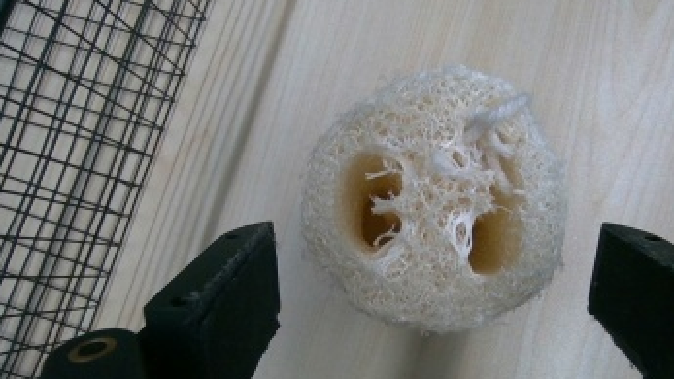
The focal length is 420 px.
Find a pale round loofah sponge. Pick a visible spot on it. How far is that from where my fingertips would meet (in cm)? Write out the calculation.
Where the fingertips would meet: at (434, 247), depth ~ 11.4 cm
Pale round loofah sponge: at (434, 214), depth ~ 9.7 cm
Ahead = object depth - fingertip depth = 9.7 - 11.4 = -1.7 cm
Right of the fingertips ~ -0.1 cm
Down from the fingertips ~ -0.9 cm
Straight-line distance = sqrt(ahead**2 + right**2 + down**2) = sqrt((-1.7)**2 + (-0.1)**2 + (-0.9)**2) = 1.9 cm
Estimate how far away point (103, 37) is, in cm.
19.0
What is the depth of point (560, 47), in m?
0.179
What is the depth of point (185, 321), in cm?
6.4
